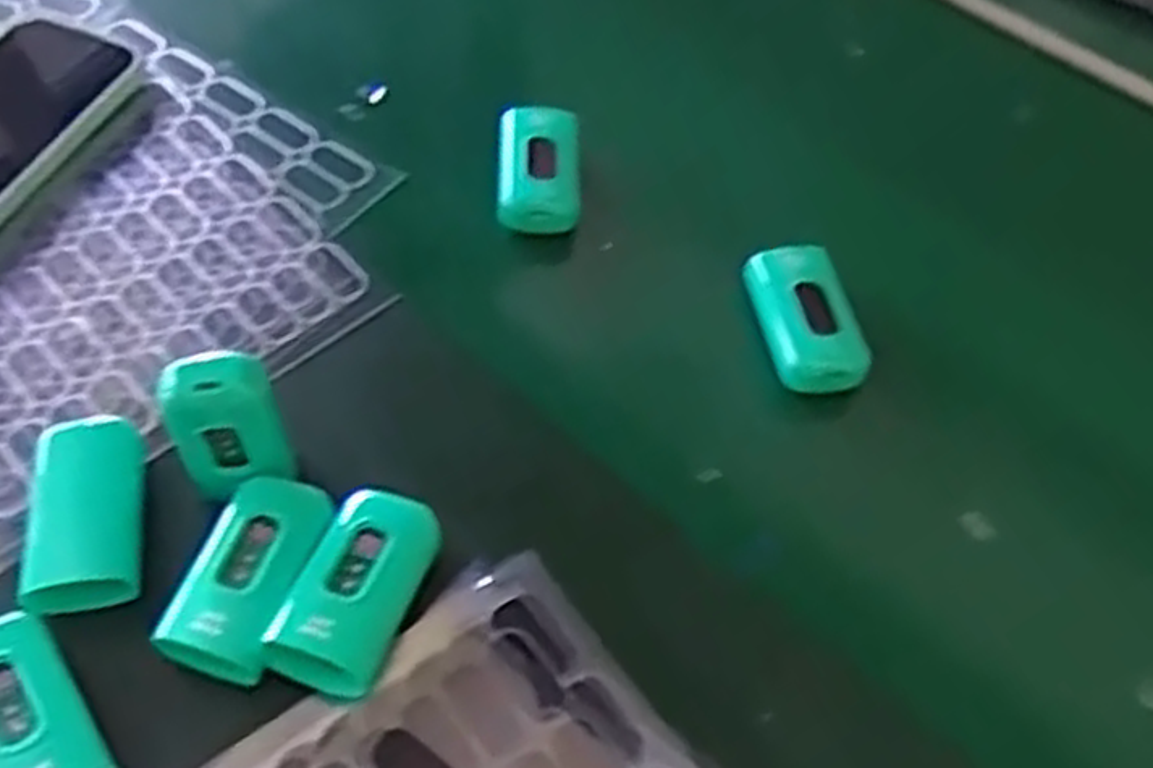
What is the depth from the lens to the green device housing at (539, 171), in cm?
53.7
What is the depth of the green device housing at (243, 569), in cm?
39.1
